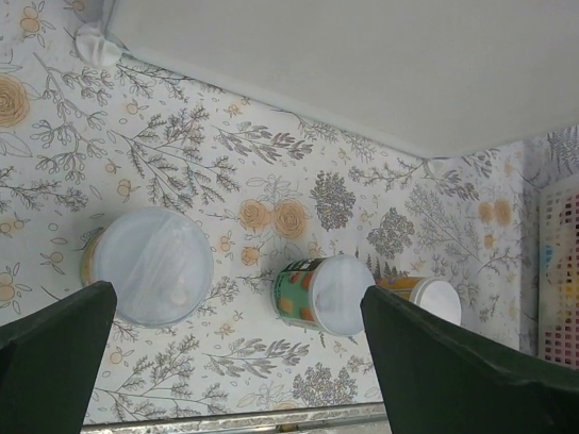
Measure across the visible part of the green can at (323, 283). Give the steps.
Real size ≈ 6.1 cm
Opposite edges: (313, 329), (329, 257)
Apparent size = √((329 - 313)² + (329 - 257)²) = 74 px
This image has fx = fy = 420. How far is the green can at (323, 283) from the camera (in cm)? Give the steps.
Depth = focal length × real size / apparent size = 420 × 6.1 / 74 = 34.6 cm
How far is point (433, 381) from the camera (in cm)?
9.7
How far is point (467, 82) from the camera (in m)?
0.328
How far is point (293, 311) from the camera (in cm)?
35.8
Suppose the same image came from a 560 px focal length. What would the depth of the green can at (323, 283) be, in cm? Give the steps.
Depth = focal length × real size / apparent size = 560 × 6.1 / 74 = 46.2 cm
